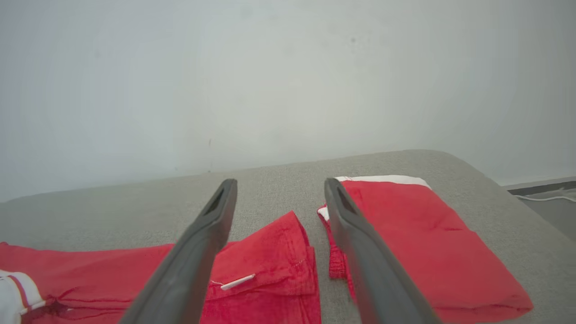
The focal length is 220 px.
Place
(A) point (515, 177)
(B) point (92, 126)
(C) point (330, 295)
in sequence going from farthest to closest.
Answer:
(A) point (515, 177), (B) point (92, 126), (C) point (330, 295)

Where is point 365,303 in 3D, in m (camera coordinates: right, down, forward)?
(0.022, 0.040, 0.061)

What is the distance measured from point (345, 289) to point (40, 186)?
0.89 meters

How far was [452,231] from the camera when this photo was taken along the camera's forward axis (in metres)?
0.23

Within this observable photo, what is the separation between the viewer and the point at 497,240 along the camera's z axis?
241 millimetres

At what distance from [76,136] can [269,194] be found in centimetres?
56.7

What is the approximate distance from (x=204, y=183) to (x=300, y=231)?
0.24m

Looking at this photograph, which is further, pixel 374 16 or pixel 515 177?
pixel 515 177

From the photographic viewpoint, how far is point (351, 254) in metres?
0.07

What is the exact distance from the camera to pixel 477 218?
271mm

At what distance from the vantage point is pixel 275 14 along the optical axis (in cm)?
43.8

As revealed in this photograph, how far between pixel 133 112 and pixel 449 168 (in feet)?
2.22

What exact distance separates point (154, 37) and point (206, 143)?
25.2cm

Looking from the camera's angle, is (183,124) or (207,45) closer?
(207,45)

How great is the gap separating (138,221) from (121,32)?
0.40m

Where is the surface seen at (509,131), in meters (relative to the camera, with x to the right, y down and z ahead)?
(0.611, -0.081, 0.583)

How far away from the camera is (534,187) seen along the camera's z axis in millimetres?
683

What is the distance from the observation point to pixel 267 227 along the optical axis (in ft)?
0.78

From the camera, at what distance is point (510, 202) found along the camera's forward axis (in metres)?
0.30

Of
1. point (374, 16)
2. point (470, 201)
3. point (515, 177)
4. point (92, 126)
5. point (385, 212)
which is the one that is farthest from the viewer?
point (515, 177)

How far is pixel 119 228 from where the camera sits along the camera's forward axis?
0.31 metres

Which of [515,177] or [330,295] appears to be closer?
[330,295]

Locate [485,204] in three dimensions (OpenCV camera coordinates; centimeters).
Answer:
(27.1, 6.0, 29.3)
